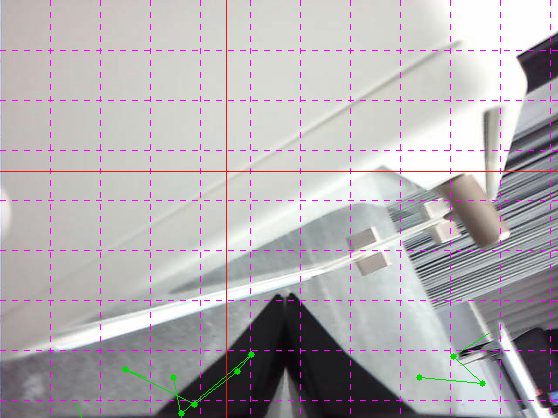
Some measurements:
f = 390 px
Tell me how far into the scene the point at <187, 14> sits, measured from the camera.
Roughly 4.0 inches from the viewpoint.
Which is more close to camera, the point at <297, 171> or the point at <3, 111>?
The point at <297, 171> is closer to the camera.
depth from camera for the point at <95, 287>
Its depth is about 4.4 inches.
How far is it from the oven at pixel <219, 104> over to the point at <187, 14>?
It's about 1.1 inches.
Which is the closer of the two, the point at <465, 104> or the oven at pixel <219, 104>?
The point at <465, 104>.
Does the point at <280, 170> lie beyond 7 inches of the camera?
no
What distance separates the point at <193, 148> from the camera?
Roughly 3.9 inches from the viewpoint.
